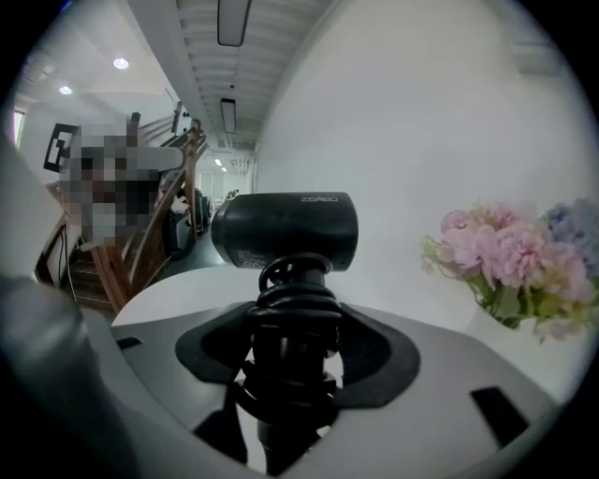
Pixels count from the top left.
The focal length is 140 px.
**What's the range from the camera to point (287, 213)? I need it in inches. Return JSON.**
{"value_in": 4.4}

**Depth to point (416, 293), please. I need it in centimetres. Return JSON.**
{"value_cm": 21.3}

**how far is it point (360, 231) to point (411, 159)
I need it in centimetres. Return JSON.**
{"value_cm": 20.7}

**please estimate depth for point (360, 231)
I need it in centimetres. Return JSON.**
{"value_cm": 35.7}

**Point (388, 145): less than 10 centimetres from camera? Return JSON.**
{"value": false}

